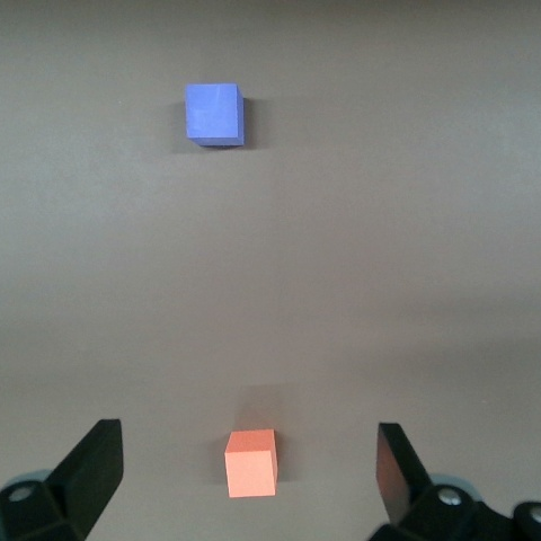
Which direction, right or left, takes the gripper farther from the blue block at (215, 106)?
Answer:
right
To get the orange block at (250, 453) onto the blue block at (215, 106), is the required image direction down or up?
Answer:
up
Are the fingertips left or right of the orange block at (250, 453) from this viewpoint?
Answer:
right
